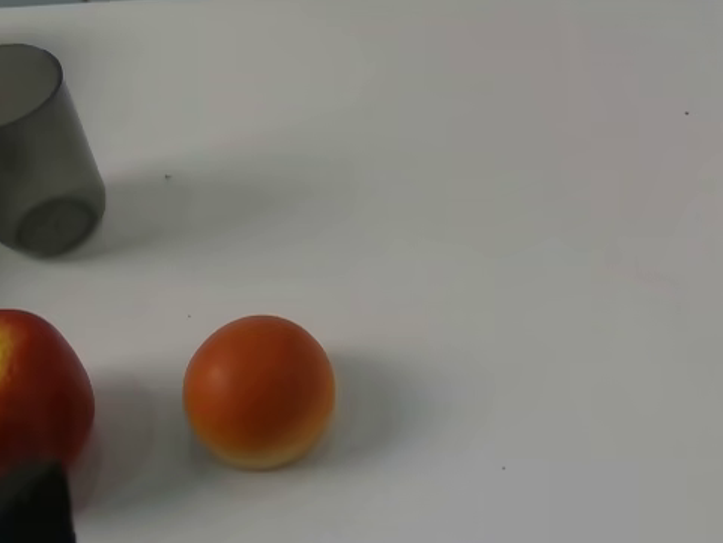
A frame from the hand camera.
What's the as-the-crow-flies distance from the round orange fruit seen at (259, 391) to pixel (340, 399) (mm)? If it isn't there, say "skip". 63mm.
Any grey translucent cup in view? Yes.
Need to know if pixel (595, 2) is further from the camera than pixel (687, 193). Yes.
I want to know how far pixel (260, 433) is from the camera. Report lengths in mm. 398mm.
